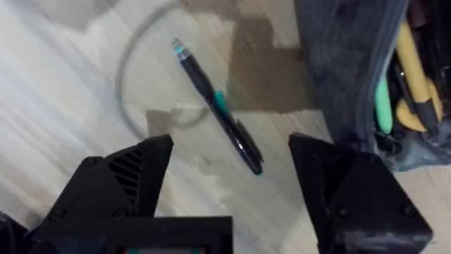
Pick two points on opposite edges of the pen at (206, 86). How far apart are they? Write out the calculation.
Real size ≈ 14.2 cm
Edges: (175, 40), (262, 170)
Size in the image = √((262 − 175)² + (170 − 40)²) = 156 px
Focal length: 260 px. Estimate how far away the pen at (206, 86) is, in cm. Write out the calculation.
Distance = focal length × real size ÷ size in the image = 260 × 14.2 ÷ 156 = 23.7 cm
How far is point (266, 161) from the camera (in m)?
0.255
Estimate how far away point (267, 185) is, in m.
0.268
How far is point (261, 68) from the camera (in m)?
0.217
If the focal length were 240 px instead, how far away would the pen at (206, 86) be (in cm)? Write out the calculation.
Distance = focal length × real size ÷ size in the image = 240 × 14.2 ÷ 156 = 21.8 cm
